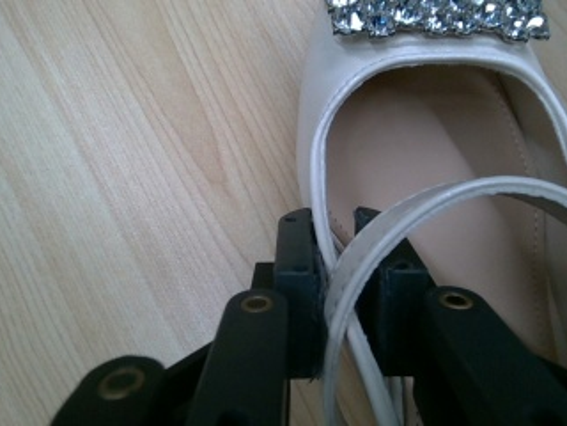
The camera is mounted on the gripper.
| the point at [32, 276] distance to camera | 138 mm |
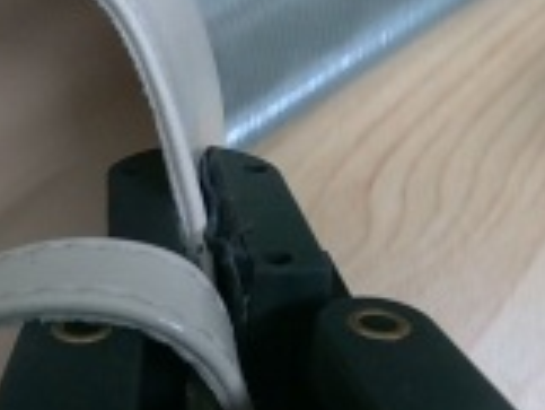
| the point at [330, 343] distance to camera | 77 mm |
